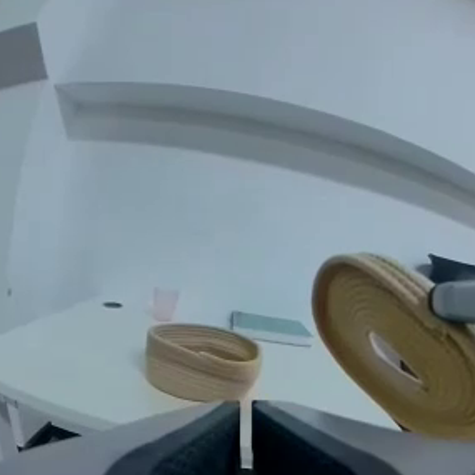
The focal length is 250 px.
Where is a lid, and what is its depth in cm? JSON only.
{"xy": [405, 345], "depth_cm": 18.5}
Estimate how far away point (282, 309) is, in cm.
88.2
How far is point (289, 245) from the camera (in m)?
0.859
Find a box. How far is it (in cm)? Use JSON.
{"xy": [202, 360], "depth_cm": 36.9}
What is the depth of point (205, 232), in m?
0.844
